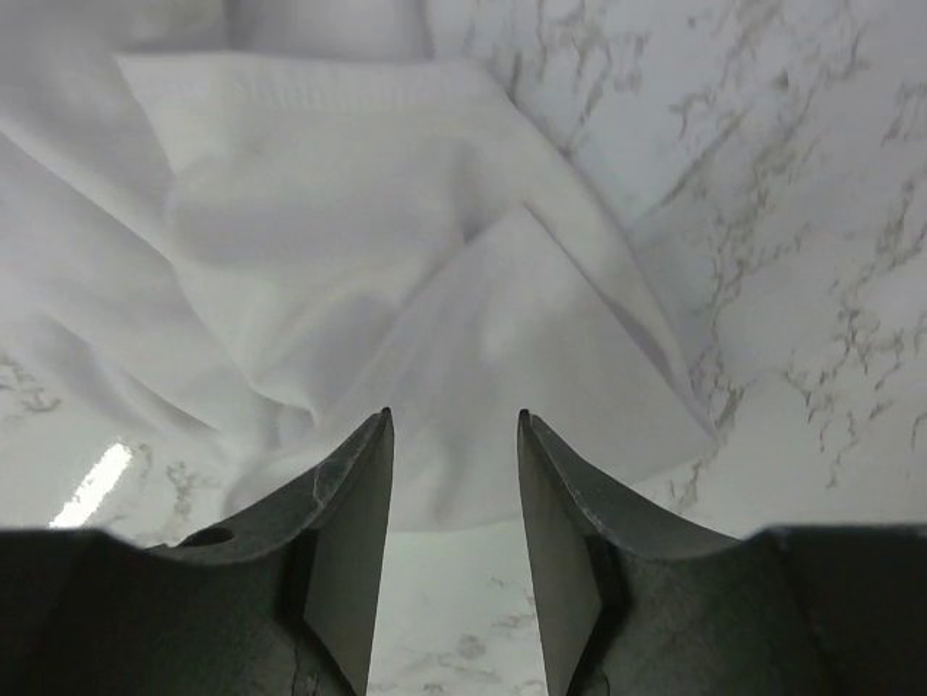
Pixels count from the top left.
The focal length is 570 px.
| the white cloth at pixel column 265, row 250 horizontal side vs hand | left |
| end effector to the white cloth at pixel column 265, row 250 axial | 6.8 centimeters |
